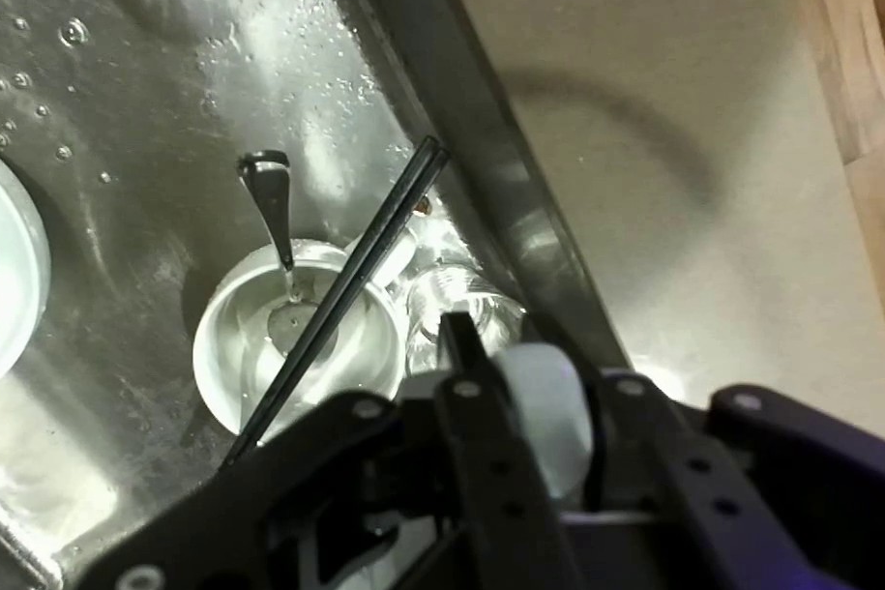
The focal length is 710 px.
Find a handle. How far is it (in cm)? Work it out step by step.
Position in the image: (548, 418)
Endpoints: (525, 342), (582, 486)
Span in the image = √((582 − 525)² + (486 − 342)²) = 155 px
Real span ≈ 3.1 cm
Depth = focal length × real span / span in the image = 710 × 3.1 / 155 = 14.2 cm
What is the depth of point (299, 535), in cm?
10.0
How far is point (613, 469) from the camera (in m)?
0.110
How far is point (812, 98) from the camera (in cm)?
23.4
